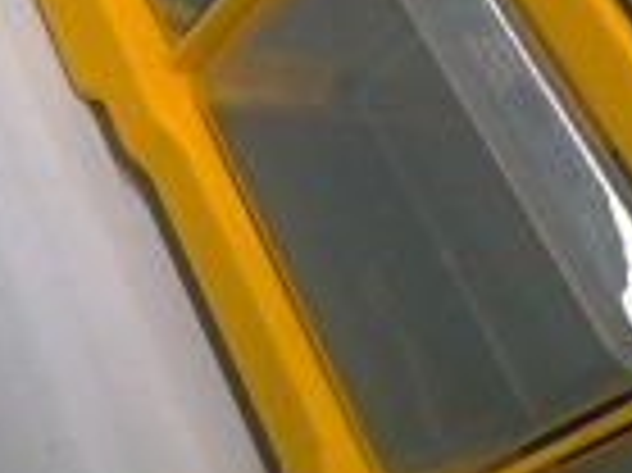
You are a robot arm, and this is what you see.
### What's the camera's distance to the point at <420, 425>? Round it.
Its depth is about 20 cm.

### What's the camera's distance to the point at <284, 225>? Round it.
Its depth is about 22 cm.

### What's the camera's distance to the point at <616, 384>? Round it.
Its depth is about 17 cm.

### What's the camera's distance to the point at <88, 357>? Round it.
Its depth is about 21 cm.

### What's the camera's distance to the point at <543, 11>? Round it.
Its depth is about 17 cm.

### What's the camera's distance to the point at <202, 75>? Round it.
Its depth is about 24 cm.

